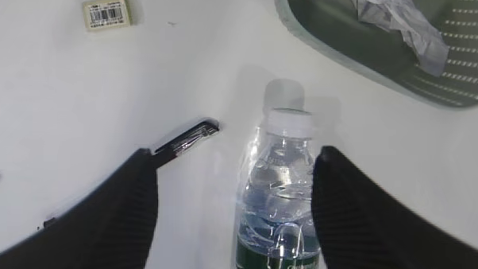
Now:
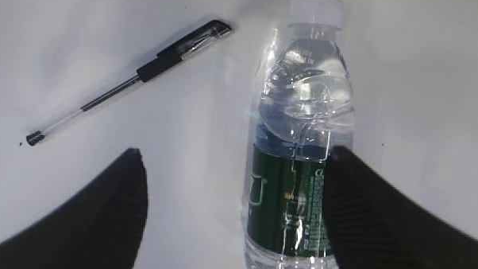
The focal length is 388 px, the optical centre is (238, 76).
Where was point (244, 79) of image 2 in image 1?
[231, 170]
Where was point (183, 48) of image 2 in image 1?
[177, 146]
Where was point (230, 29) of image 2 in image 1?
[218, 129]
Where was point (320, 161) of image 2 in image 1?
[291, 258]
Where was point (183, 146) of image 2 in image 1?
[176, 230]
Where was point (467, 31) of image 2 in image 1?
[425, 127]
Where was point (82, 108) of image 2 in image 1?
hidden
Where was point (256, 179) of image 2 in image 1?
[238, 268]
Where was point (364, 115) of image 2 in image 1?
hidden
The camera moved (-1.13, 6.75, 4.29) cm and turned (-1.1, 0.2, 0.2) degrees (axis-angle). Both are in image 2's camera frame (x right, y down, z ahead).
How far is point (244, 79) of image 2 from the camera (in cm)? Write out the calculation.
Same point in image 1: (231, 170)
Lens distortion: small
With the camera's turn undone = (231, 170) rotated by (1.1, -0.2, -0.2) degrees = (230, 162)
Disparity in y = 162 - 79 = 83 px
Pixels from centre = 162 - 76 = 86 px
Depth = (focal length × move down - pixels from centre × move ahead) / disparity = (388 × 6.75 - 86 × 4.29) / 83 = (2619 - 368.94) / 83 = 2250.06 / 83 = 27.1 cm
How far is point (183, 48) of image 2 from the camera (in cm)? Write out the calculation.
Same point in image 1: (177, 146)
Lens distortion: small
With the camera's turn undone = (177, 146) rotated by (1.1, -0.2, -0.2) degrees = (176, 139)
Disparity in y = 139 - 48 = 91 px
Pixels from centre = 139 - 76 = 63 px
Depth = (focal length × move down - pixels from centre × move ahead) / disparity = (388 × 6.75 - 63 × 4.29) / 91 = (2619 - 270.27) / 91 = 2348.73 / 91 = 25.8 cm
